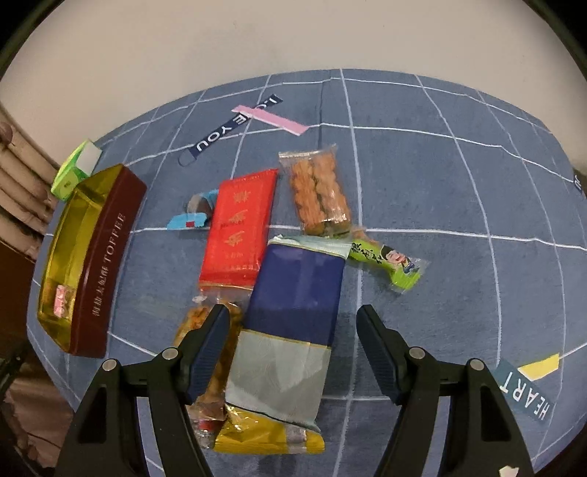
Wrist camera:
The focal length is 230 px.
Estimate the camera's range to the yellow bag located at <264, 437>.
10.3cm.
what is distance of the red packet located at <240, 228> to the camera
17.4cm.
Where along the depth axis is the green wrapped bar located at <389, 262>, counting from the camera?
13.6cm.
depth check: the surface at <208, 363> beyond the small blue wrapper located at <191, 217>?
No.
From the camera, how far is the tin located at <106, 264>?
18.8cm.
Of the surface at <246, 246> and the large blue-and-silver packet located at <290, 323>, which has the smaller depth?
The large blue-and-silver packet located at <290, 323>.
Which is farther out, the surface at <277, 268> or the surface at <151, 253>?
The surface at <151, 253>.
Which of these two is further from the camera: the surface at <131, 328>, the surface at <256, 423>?
The surface at <131, 328>.
